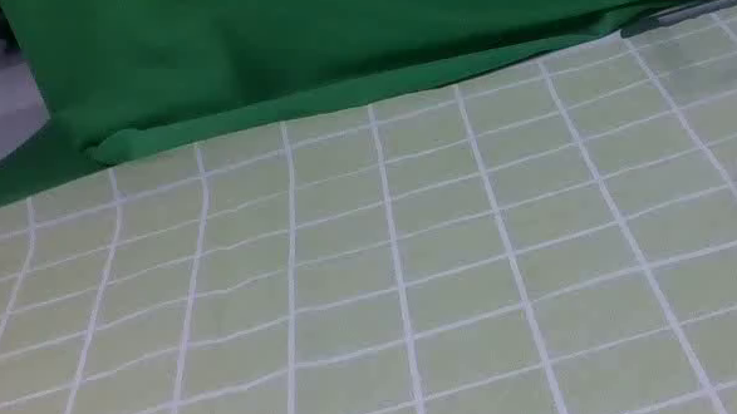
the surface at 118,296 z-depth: 511mm.
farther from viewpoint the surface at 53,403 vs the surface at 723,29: The surface at 723,29.
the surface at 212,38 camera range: 623mm.
